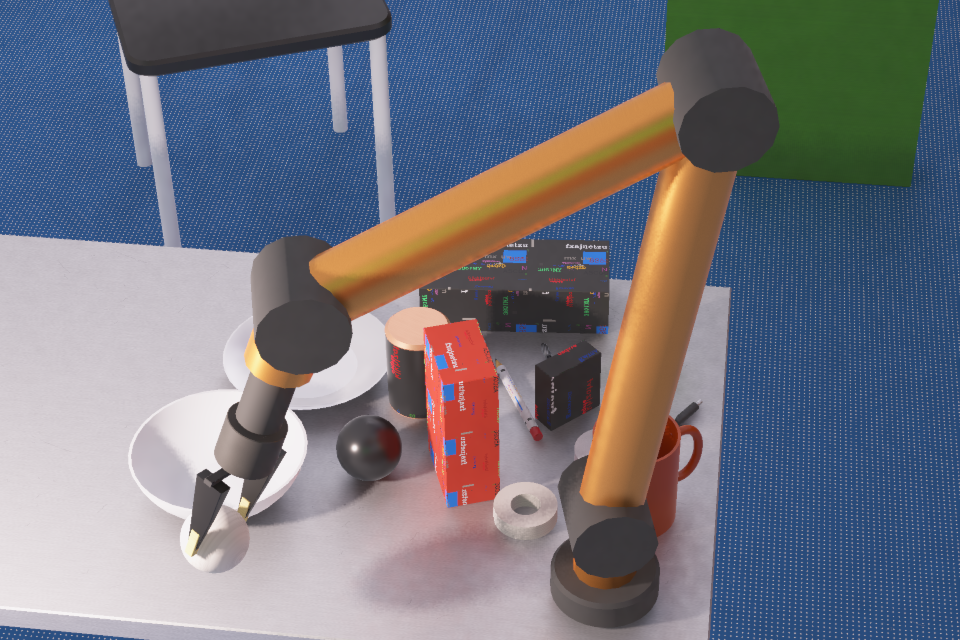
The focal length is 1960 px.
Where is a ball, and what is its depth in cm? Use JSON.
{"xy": [369, 447], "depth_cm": 208.7}
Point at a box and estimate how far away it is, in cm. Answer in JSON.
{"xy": [462, 412], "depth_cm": 201.7}
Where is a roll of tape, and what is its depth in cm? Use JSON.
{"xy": [525, 522], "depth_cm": 205.5}
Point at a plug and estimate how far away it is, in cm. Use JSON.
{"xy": [688, 412], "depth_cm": 219.7}
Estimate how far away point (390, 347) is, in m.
2.156
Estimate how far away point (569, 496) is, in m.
1.929
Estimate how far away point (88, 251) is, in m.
2.459
